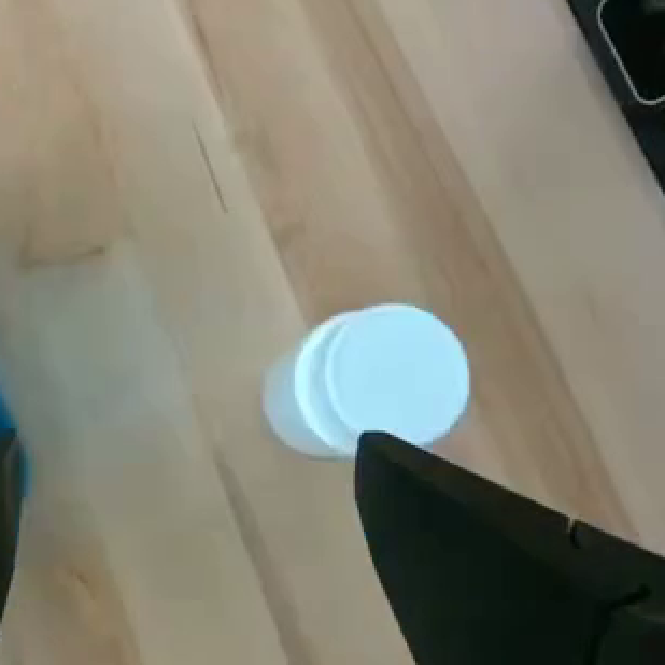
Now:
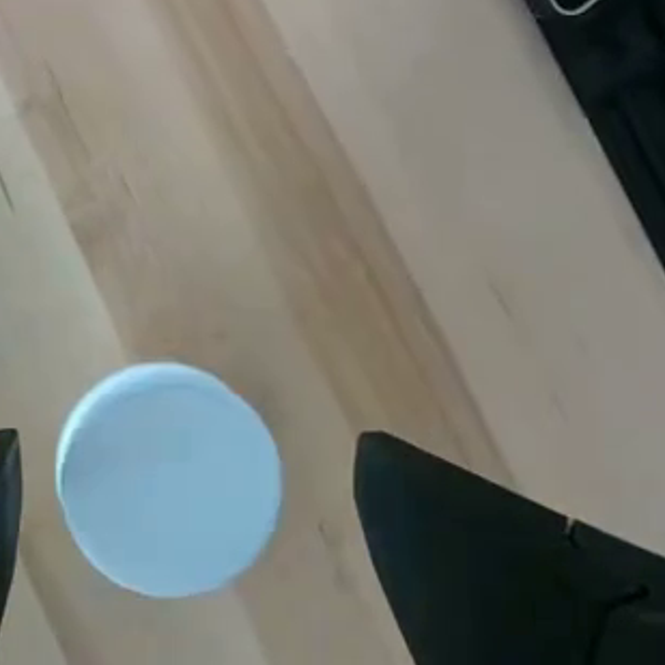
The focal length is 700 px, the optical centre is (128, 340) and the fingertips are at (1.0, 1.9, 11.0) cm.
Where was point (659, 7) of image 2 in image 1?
out of view
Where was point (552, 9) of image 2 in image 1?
[634, 99]
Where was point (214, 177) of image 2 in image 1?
[375, 202]
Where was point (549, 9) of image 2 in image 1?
[632, 99]
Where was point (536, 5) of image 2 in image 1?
[621, 95]
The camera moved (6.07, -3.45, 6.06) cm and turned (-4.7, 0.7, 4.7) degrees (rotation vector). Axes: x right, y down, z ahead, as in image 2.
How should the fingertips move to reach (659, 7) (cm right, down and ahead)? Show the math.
In image 1: out of view, so can't triangulate
Depth by eye ≈ 17.4 cm
Right of the camera ≈ 13.4 cm
Down from the camera ≈ -8.4 cm
Offset = (right, down, depth) - fingertips = (13.4, -8.4, 17.4) - (1.0, 1.9, 11.0) = (12.4, -10.3, 6.4) cm
Would closing now pinch that exact spot? no
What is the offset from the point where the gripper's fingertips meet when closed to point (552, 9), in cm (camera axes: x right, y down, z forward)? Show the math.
In image 1: (634, 99)
Lens distortion: too large to triangulate
Depth by eye ≈ 19.1 cm
Right of the camera ≈ 11.7 cm
Down from the camera ≈ -9.2 cm
Offset = (right, down, depth) - fingertips = (11.7, -9.2, 19.1) - (1.0, 1.9, 11.0) = (10.7, -11.1, 8.1) cm
Would closing now pinch that exact spot? no
